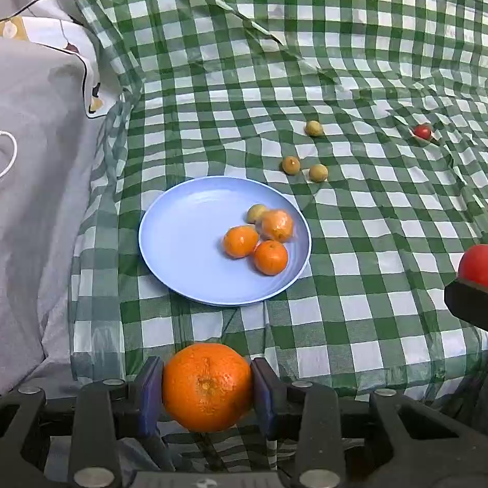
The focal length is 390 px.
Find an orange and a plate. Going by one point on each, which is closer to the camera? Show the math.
Orange: at (207, 386), depth ≈ 12.8 cm
Plate: at (189, 259), depth ≈ 43.6 cm
Compare the depths: 12.8 < 43.6
Answer: orange
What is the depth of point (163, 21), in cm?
61.1
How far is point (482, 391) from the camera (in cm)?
35.0
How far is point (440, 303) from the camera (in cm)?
40.0
